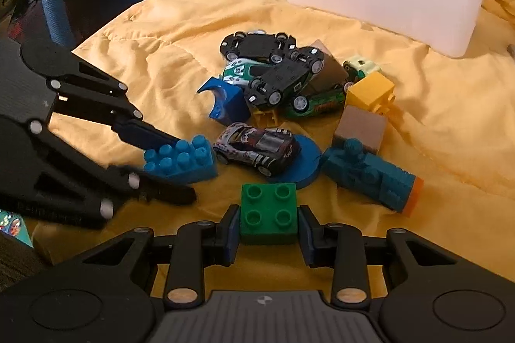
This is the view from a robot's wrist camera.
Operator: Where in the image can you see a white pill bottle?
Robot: I can't see the white pill bottle here.
Operator: Give a pixel on a green four-stud brick, and its distance along the optical axis in centimetres.
Robot: [269, 211], 13.9 centimeters
Operator: Point to a blue brick.
Robot: [180, 161]
Operator: Give a pixel on a brown cube, and its distance along the optical axis in centimetres.
Robot: [361, 128], 16.8 centimeters
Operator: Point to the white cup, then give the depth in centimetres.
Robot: I'd need a view that shows the white cup, and this one doesn't.
